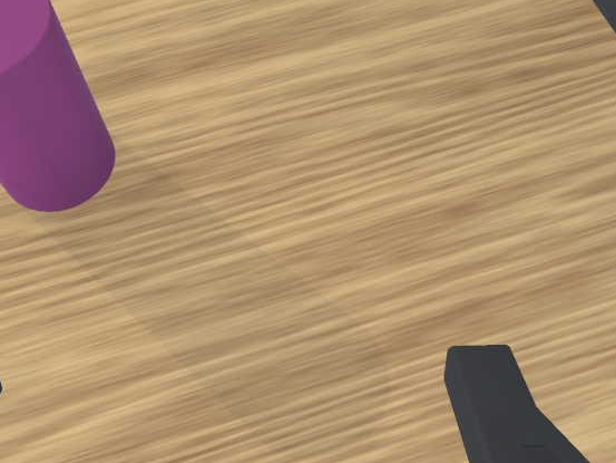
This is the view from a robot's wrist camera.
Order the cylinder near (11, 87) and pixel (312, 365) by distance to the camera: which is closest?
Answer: cylinder near (11, 87)
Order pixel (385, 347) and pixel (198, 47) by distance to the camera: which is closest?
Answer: pixel (385, 347)
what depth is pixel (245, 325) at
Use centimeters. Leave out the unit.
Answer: 21.6
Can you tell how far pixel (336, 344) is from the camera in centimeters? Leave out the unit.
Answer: 21.3
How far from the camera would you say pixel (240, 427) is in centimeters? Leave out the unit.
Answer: 20.2
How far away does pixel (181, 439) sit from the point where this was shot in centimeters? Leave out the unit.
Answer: 20.0
